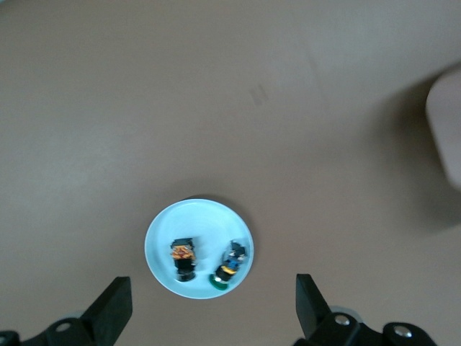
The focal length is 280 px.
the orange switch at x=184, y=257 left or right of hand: Left.
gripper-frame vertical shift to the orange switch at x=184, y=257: Down: 100mm.
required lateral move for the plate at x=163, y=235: Left.
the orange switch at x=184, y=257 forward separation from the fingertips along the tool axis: 293mm.
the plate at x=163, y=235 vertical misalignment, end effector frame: Down: 69mm.
